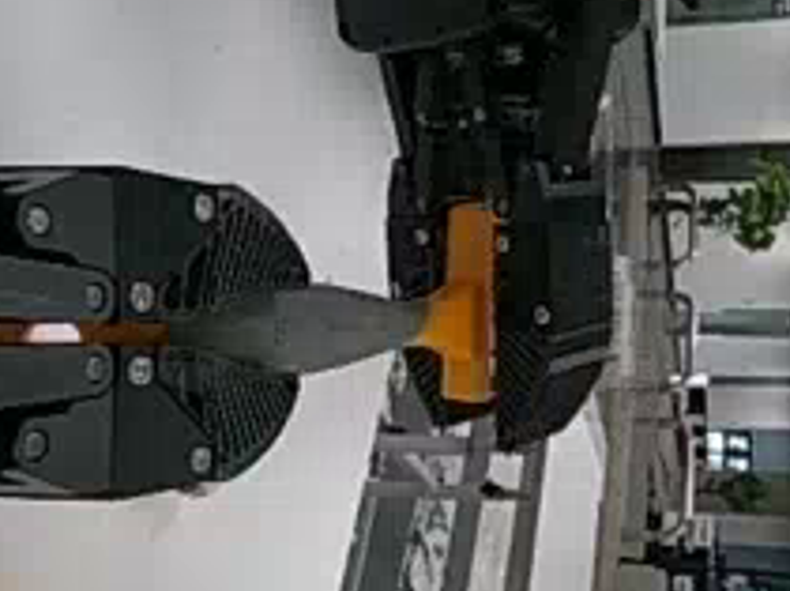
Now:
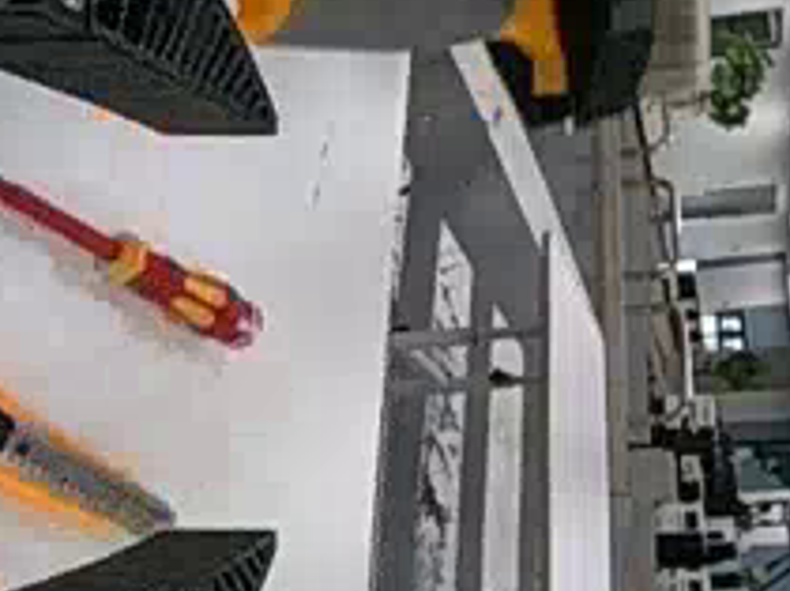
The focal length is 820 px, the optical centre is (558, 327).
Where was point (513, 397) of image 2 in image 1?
[505, 509]
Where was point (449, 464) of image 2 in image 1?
[432, 567]
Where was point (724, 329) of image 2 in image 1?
[730, 447]
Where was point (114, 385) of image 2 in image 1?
[49, 538]
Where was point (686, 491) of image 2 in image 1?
out of view
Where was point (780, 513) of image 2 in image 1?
out of view
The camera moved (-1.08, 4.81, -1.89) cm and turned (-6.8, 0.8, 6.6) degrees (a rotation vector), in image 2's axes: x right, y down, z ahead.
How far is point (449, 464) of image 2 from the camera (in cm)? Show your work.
Match in image 1: (432, 567)
Lens distortion: small
Without the rotation = (432, 567) rotated by (6.8, -0.8, -6.6) degrees = (446, 478)
Shift in y = 478 − 464 = 14 px
Pixels from centre = 478 − 327 = 151 px
Depth = (focal length × move down − pixels from centre × move ahead) / shift = (820 × 4.81 − 151 × (-1.89)) / 14 = (3944.2 − (-285.39)) / 14 = 4229.59 / 14 = 302.1 cm
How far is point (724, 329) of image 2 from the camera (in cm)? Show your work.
Match in image 1: (730, 447)
Lens distortion: small
Without the rotation = (730, 447) rotated by (6.8, -0.8, -6.6) degrees = (724, 329)
Shift in x = 724 − 724 = 0 px, too small to triangulate
Depth ≈ 1438.8 cm
